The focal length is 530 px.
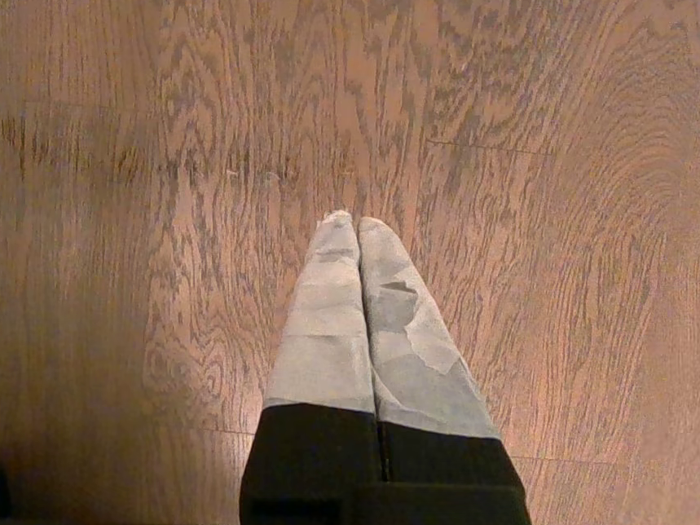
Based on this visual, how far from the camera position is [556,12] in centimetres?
49.2

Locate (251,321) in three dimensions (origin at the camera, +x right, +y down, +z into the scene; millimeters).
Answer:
(-99, 59, 516)

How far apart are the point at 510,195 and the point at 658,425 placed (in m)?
0.31

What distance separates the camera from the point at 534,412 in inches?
22.45

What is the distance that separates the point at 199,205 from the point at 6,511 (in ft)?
1.25

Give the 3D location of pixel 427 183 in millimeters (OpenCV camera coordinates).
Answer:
(72, -76, 510)

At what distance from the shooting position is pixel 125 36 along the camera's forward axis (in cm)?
45.6

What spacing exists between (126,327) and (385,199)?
28.4 centimetres

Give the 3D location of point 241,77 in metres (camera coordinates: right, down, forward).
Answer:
(-0.101, -0.170, 0.474)

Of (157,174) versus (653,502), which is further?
(653,502)

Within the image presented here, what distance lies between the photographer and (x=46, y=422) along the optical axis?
512mm

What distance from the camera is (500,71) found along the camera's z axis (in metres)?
0.50

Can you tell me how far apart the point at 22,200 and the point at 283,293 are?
265 millimetres

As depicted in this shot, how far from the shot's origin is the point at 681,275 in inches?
22.05

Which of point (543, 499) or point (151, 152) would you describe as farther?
point (543, 499)

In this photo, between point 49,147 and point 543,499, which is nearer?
point 49,147

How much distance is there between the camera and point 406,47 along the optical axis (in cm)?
48.4

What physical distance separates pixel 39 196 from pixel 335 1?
1.086 feet

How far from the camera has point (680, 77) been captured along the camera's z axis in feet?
1.70

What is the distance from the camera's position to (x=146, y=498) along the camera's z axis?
53.8cm

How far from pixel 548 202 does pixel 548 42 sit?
14.8cm
